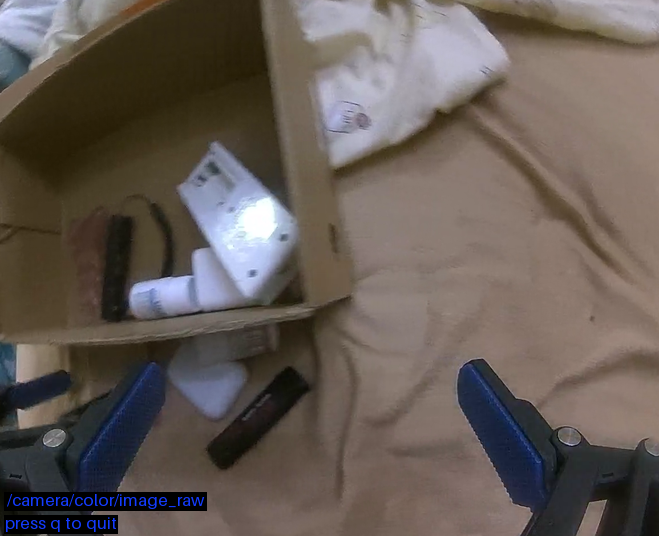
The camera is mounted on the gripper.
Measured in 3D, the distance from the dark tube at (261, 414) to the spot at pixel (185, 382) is 5.7 cm.
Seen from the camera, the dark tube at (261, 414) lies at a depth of 19.0 cm.
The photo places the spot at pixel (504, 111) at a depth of 21.0 cm.
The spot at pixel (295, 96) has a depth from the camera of 14.5 cm.
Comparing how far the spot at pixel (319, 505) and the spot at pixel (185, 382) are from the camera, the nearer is the spot at pixel (319, 505).
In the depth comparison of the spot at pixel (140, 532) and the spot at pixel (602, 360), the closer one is the spot at pixel (602, 360).
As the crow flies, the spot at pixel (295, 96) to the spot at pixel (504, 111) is 15.8 cm.
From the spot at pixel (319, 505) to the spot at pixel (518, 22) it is 39.2 cm.
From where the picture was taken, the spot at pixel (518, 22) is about 21.7 cm away.
